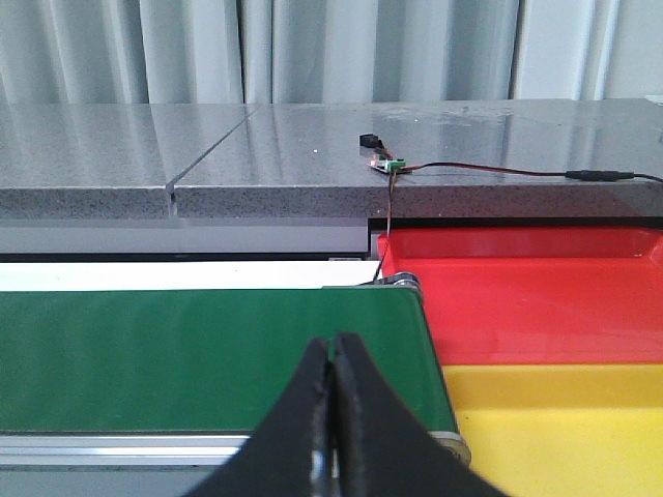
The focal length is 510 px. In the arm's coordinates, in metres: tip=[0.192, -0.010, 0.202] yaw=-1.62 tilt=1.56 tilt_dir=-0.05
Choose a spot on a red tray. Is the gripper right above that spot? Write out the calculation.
Red tray: pixel (516, 295)
Going straight down, the gripper lands: below the image
Offset right in the image ≈ 0.182 m
Offset up in the image ≈ 0.367 m
Image right, in the arm's axes = (cos(yaw), sin(yaw)) = (cos(-1.62), sin(-1.62)) = (-0.049, -0.999)
Image up, in the arm's axes = (-sin(yaw), cos(yaw)) = (0.999, -0.049)
Move = offset right × image right + offset up × image up = 0.182 × (-0.049, -0.999) + 0.367 × (0.999, -0.049) = (0.358, -0.200) m
Goal = tip + move = (0.192, -0.010) + (0.358, -0.200) = (0.550, -0.210) m
Length of the move = √(0.358² + (-0.200)²) = 0.410 m
Lined up (within 0.02 m)? 0.410 ≥ 0.02, so no
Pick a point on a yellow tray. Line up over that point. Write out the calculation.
Yellow tray: pixel (549, 430)
Going straight down, the gripper lands: below the image
Offset right in the image ≈ 0.144 m
Offset up in the image ≈ 0.183 m
Image right, in the arm's axes = (cos(yaw), sin(yaw)) = (cos(-1.62), sin(-1.62)) = (-0.049, -0.999)
Image up, in the arm's axes = (-sin(yaw), cos(yaw)) = (0.999, -0.049)
Move = offset right × image right + offset up × image up = 0.144 × (-0.049, -0.999) + 0.183 × (0.999, -0.049) = (0.176, -0.153) m
Goal = tip + move = (0.192, -0.010) + (0.176, -0.153) = (0.368, -0.163) m
Length of the move = √(0.176² + (-0.153)²) = 0.233 m
Lined up already (within 0.02 m)? 0.233 ≥ 0.02, so no
